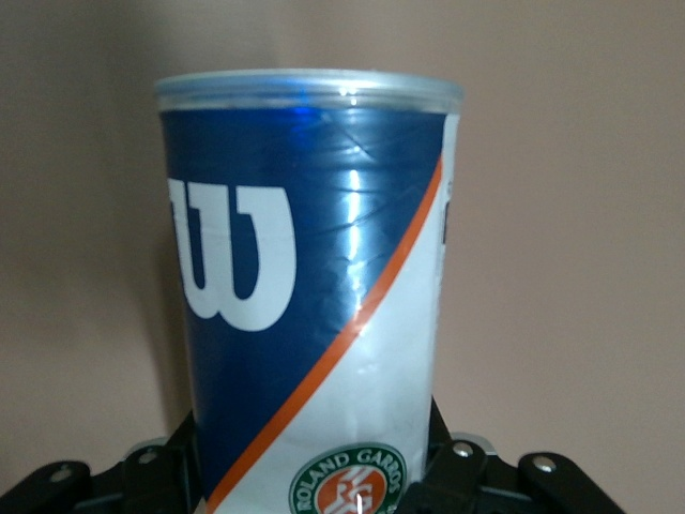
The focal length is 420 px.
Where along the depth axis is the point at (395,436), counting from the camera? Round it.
11 cm

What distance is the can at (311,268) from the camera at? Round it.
9 cm

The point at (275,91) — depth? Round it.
8 cm

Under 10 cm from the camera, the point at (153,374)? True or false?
false

